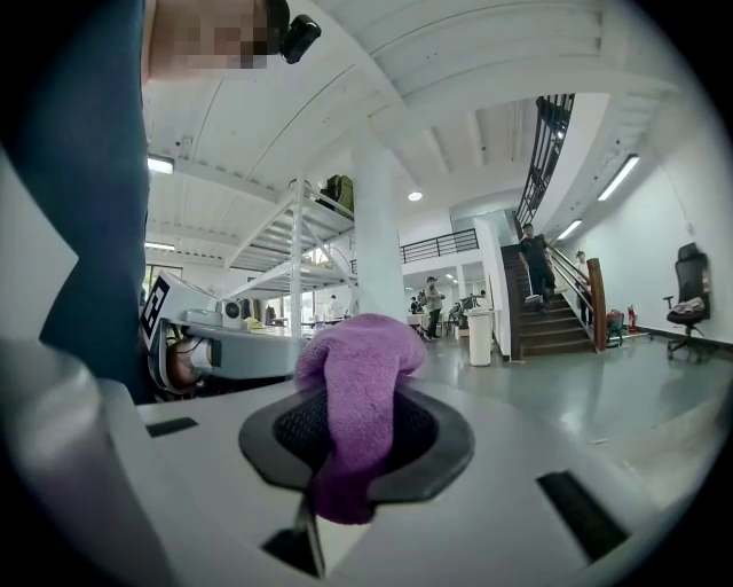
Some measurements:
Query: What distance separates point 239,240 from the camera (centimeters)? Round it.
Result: 325cm
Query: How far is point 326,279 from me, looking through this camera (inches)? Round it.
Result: 51in
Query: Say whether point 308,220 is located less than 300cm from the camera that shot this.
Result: yep
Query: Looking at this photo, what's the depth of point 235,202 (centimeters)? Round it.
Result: 210cm
